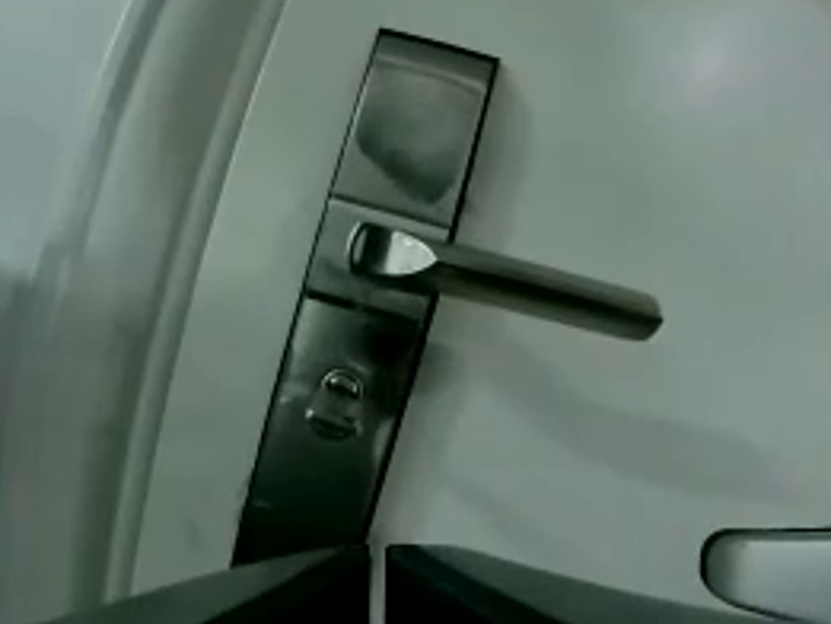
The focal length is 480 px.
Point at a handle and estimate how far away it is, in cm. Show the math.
Position in the image: (390, 256)
Edge pixels: (348, 245), (660, 323)
Size in pixels = √((660 − 348)² + (323 − 245)²) = 322 px
Actual size ≈ 13.1 cm
Depth = focal length × actual size ÷ size in pixels = 480 × 13.1 ÷ 322 = 19.5 cm
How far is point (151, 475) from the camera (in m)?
0.259
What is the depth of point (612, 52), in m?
0.239
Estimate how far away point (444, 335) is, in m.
0.248
